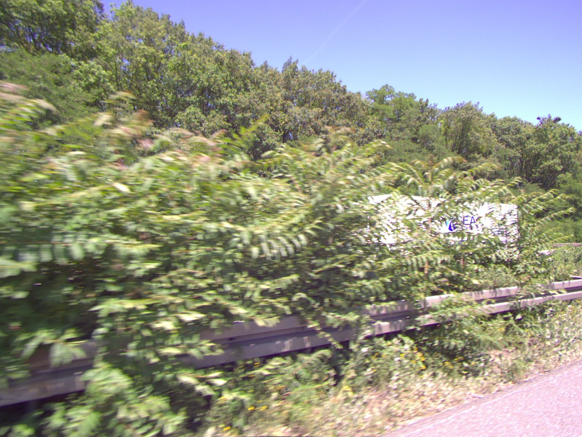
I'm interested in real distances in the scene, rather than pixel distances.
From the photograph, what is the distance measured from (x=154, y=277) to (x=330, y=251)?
4.40 feet

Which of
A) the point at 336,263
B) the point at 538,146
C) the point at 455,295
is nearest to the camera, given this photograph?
the point at 336,263

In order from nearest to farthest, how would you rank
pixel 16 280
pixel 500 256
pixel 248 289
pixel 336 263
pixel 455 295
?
pixel 16 280, pixel 248 289, pixel 336 263, pixel 455 295, pixel 500 256

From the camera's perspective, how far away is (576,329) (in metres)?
4.41

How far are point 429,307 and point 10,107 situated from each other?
391 cm

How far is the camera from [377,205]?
354cm

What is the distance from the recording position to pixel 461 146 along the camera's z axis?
62.0 meters

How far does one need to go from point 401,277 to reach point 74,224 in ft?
10.3

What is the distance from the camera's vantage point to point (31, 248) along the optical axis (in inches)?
74.4

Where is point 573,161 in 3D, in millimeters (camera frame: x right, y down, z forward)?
(46493, -8927, 60417)

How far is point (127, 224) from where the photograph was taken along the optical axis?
2.31m

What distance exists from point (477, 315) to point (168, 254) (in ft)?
10.4

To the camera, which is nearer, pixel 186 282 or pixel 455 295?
pixel 186 282

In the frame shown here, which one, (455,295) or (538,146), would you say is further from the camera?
(538,146)

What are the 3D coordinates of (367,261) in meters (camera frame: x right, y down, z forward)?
(0.60, 0.32, 2.83)

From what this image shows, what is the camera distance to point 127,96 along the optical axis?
7.62 ft

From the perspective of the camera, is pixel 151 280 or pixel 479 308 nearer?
pixel 151 280

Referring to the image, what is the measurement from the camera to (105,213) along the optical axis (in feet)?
7.08

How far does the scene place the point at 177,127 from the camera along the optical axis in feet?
8.30

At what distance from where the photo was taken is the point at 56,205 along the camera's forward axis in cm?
194

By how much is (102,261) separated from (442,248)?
3421 millimetres

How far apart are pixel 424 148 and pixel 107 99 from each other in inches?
2115

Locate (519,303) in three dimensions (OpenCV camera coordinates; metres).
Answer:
(3.10, 1.10, 4.94)
